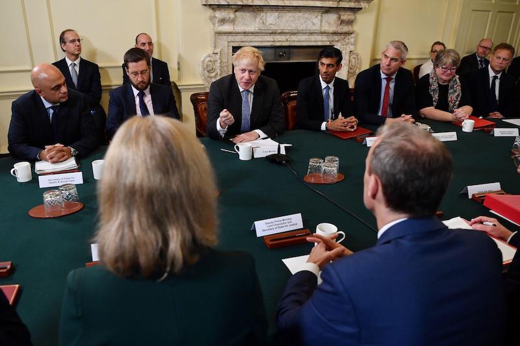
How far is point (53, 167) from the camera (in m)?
2.14
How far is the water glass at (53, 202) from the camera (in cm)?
167.4
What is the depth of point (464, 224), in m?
1.52
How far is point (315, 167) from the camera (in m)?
2.13
